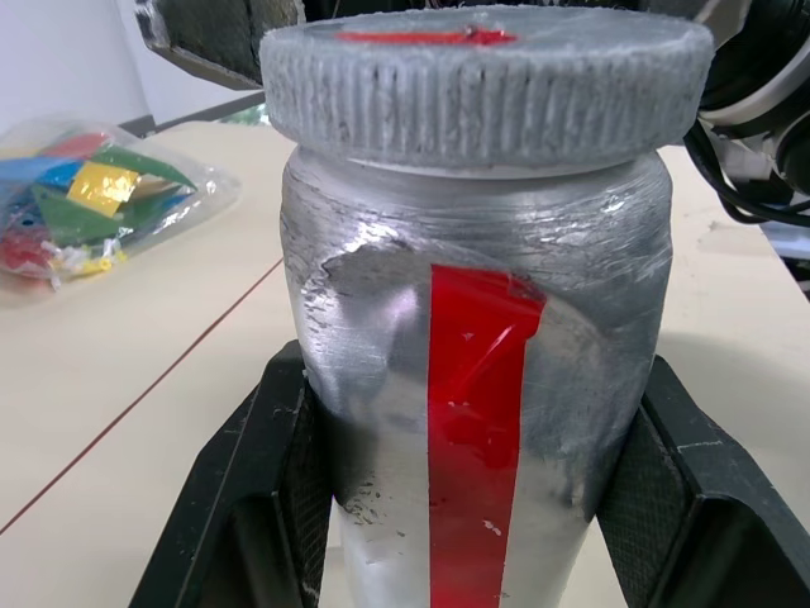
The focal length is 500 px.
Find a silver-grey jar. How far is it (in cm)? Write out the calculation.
Location: (468, 381)
Edges: (292, 307), (661, 307)
Apparent size = 661 - 292 = 369 px
True size ≈ 4.6 cm
Distance = focal length · true size / apparent size = 500 · 4.6 / 369 = 6.2 cm
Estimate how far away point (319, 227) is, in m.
0.059
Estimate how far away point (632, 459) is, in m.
0.068
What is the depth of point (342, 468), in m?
0.073
